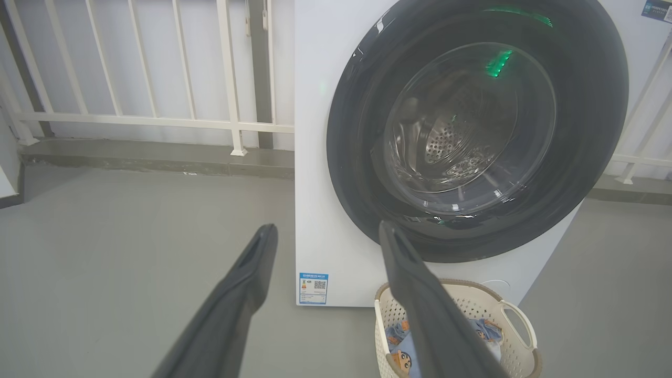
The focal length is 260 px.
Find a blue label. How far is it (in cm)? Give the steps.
Pixel: (314, 287)
Edge pixels: (298, 288), (327, 290)
Size in the image = √((327 - 298)² + (290 - 288)²) = 29 px
Real size ≈ 6.6 cm
Distance = focal length · real size / size in the image = 260 · 6.6 / 29 = 59.2 cm
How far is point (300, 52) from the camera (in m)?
0.366
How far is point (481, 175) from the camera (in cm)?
51.0
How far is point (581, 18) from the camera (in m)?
0.328
